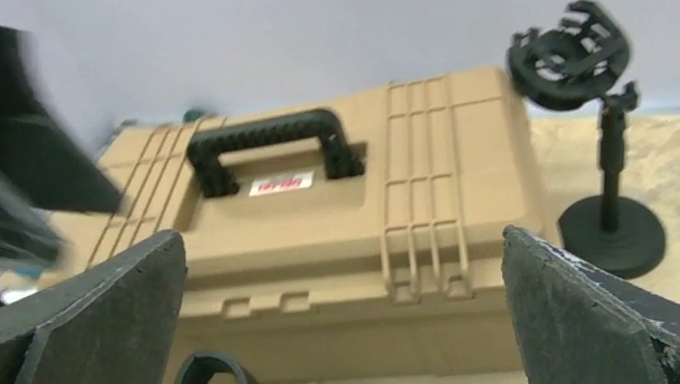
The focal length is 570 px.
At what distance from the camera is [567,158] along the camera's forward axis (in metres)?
0.716

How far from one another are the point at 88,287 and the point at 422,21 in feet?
2.393

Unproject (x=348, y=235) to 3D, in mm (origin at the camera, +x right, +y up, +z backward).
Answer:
(6, -32, -422)

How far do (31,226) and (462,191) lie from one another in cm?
29.1

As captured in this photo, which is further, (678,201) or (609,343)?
(678,201)

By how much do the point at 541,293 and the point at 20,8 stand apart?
42.42 inches

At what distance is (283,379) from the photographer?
59.0 centimetres

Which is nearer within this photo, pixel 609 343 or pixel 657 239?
pixel 609 343

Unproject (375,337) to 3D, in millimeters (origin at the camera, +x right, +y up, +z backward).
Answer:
(31, -128, -500)

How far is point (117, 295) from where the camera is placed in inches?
4.21

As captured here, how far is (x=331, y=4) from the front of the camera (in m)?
0.793

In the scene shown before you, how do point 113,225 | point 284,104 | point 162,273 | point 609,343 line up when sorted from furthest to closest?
point 284,104 > point 113,225 > point 162,273 > point 609,343

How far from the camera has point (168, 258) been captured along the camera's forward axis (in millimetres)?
134

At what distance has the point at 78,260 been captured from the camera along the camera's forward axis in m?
0.489

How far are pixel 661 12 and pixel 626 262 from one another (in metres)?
0.317

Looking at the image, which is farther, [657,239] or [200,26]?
[200,26]

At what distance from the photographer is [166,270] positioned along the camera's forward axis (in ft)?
0.437

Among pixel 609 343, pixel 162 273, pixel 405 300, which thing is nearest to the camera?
pixel 609 343

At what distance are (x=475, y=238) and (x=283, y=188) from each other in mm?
187

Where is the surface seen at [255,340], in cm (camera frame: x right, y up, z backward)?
(-7.8, -13.6, -52.3)

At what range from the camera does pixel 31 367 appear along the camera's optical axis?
0.080 m

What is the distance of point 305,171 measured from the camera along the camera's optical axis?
51.4cm

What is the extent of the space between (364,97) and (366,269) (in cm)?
18.7
